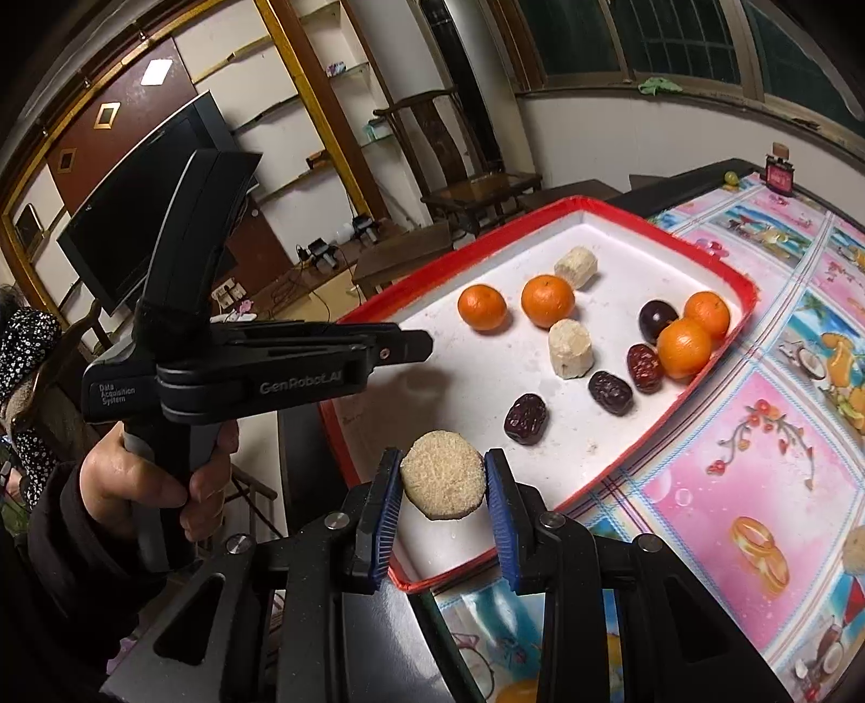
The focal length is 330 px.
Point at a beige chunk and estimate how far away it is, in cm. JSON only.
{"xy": [443, 482], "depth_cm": 10.8}
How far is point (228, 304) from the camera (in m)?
1.748
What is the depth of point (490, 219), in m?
1.349
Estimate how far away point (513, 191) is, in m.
1.252
